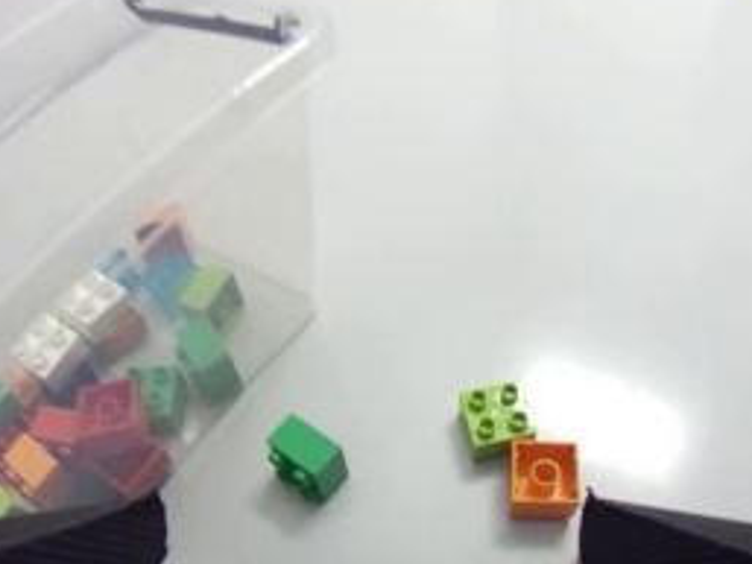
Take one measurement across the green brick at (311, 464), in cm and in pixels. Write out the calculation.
Physical size ≈ 4.2 cm
Endpoints: (270, 432), (339, 486)
Size in the image = √((339 - 270)² + (486 - 432)²) = 88 px
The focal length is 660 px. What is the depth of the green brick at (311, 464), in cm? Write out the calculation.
Depth = focal length · physical size / size in the image = 660 · 4.2 / 88 = 31.5 cm
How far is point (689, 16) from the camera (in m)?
0.59
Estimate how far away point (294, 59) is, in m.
0.24
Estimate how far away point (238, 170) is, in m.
0.26
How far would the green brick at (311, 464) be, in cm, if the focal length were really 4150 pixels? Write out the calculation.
Depth = focal length · physical size / size in the image = 4150 · 4.2 / 88 = 198.1 cm
